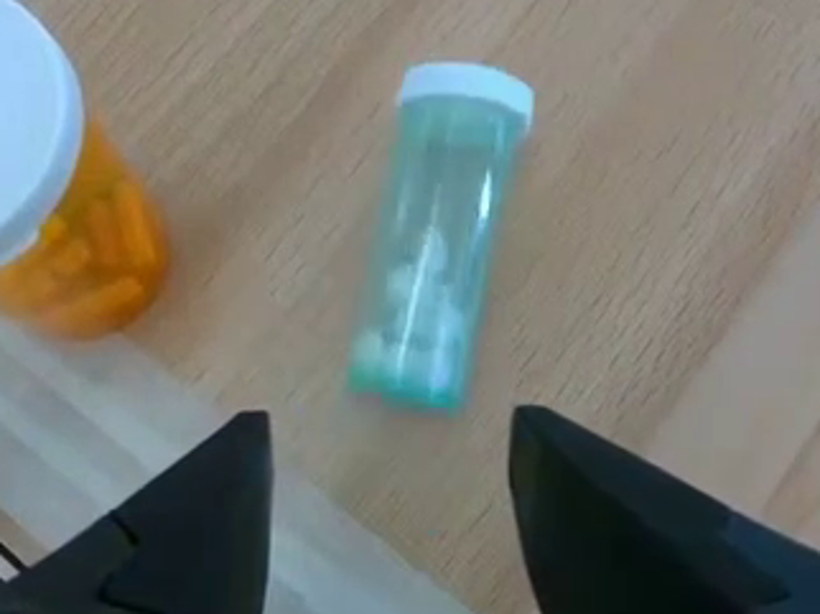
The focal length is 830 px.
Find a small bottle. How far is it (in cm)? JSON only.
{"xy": [467, 103], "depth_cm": 16.6}
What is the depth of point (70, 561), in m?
0.066
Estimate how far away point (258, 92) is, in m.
0.188
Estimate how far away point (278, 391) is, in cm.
17.1
